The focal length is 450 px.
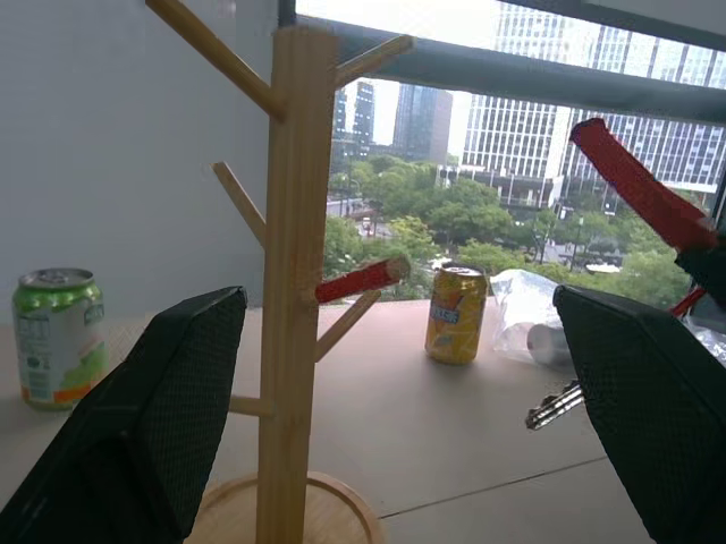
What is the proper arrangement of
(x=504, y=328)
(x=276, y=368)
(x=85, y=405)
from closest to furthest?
(x=85, y=405) < (x=276, y=368) < (x=504, y=328)

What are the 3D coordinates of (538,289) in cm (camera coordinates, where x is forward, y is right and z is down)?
(67.5, 26.4, 2.5)

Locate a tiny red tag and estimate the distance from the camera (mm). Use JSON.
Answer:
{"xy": [357, 280], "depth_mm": 183}

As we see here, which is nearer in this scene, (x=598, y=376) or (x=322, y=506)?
(x=598, y=376)

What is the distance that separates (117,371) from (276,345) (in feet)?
0.50

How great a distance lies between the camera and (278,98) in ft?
0.61

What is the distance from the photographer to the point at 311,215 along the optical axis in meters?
0.20

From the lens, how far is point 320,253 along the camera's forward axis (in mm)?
205

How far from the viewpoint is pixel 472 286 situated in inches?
20.25

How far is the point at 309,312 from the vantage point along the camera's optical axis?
0.21 metres

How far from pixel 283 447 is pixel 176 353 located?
17.9 cm

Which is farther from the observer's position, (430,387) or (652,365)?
(430,387)

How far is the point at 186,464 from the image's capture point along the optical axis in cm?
6.9

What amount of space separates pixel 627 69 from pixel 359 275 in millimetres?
1039

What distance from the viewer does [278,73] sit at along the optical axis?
186 millimetres

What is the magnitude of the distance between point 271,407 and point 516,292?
1.731 feet

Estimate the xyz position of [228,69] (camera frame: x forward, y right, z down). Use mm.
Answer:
(167, -51, -77)

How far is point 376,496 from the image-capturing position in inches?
12.52
